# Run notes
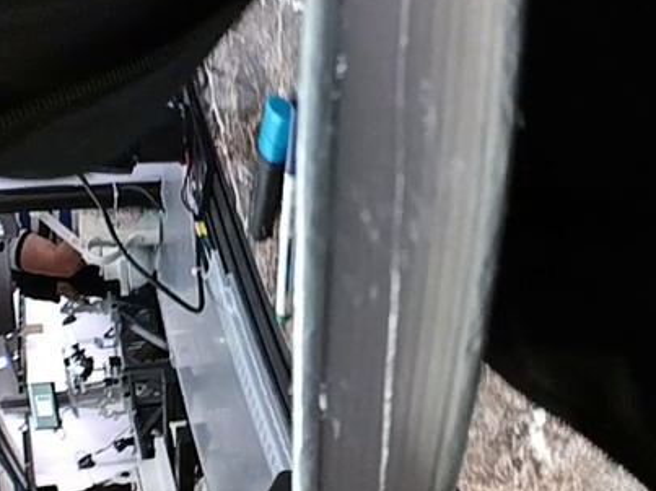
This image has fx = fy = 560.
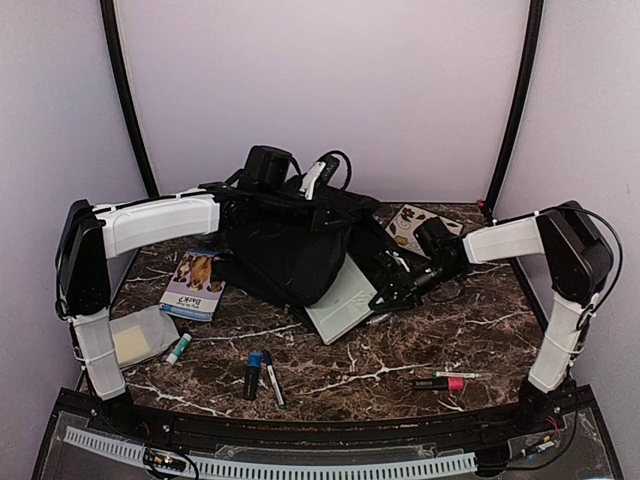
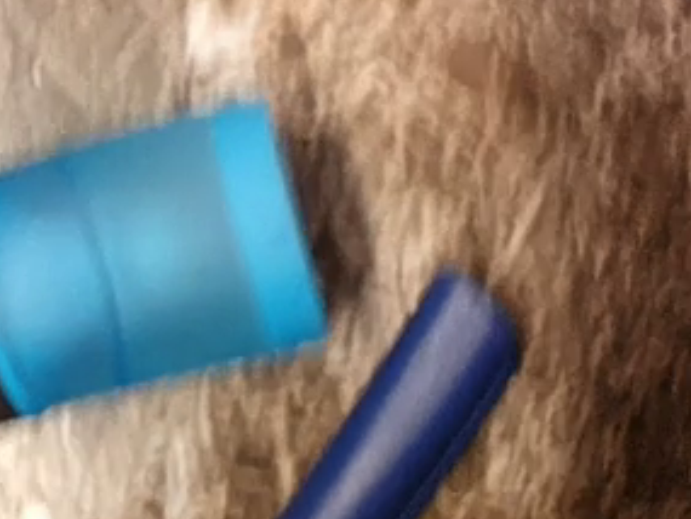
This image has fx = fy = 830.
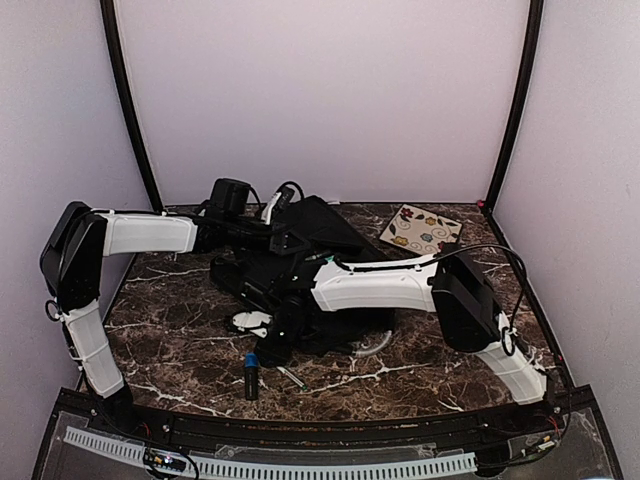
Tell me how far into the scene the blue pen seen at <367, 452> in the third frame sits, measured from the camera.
approx. 8.6 cm
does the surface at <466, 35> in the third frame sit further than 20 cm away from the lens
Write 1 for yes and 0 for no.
0
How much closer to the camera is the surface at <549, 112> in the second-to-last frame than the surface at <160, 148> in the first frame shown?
48.6 cm
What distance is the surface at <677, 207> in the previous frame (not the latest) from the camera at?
approx. 9.4 cm
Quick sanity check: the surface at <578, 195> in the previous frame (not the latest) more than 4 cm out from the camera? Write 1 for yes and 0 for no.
1
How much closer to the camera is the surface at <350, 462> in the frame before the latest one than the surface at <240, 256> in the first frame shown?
37.9 cm
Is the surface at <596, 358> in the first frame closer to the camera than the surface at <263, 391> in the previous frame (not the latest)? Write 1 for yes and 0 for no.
0
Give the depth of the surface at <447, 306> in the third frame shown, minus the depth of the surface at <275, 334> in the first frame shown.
-31.2 cm
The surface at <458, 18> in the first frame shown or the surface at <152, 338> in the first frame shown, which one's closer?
the surface at <458, 18> in the first frame shown
